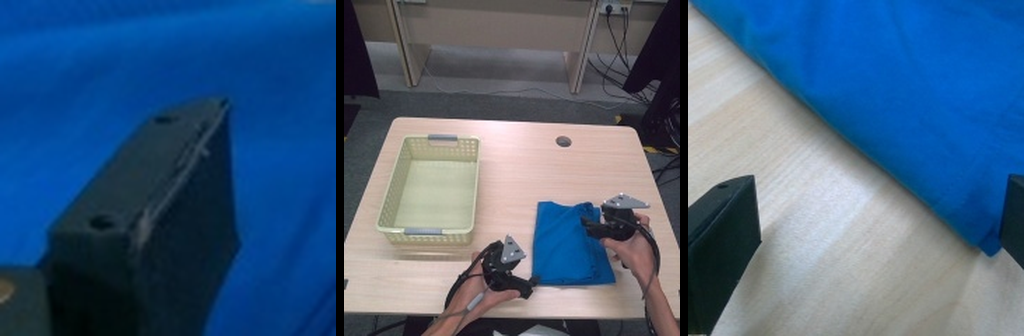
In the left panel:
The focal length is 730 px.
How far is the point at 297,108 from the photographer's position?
0.149 metres

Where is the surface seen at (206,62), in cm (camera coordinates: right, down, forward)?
(0.8, -2.2, 15.7)

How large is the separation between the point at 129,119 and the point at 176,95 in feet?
0.034

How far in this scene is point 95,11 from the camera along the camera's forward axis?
0.574 feet

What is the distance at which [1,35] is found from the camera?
7.01 inches

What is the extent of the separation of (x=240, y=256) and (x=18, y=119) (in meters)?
0.059

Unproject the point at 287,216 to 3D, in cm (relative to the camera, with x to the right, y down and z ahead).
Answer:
(2.1, 0.9, 13.0)

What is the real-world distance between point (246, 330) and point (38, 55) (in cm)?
8.1

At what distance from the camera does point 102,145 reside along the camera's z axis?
15.3 cm

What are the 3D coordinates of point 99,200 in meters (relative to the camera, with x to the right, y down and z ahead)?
(-0.006, 0.003, 0.076)

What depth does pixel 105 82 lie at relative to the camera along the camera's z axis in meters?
0.160

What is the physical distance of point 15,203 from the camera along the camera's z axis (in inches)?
5.75

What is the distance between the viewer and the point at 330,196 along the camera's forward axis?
132 millimetres

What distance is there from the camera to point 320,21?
0.154 metres

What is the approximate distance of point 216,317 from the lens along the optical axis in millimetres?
118
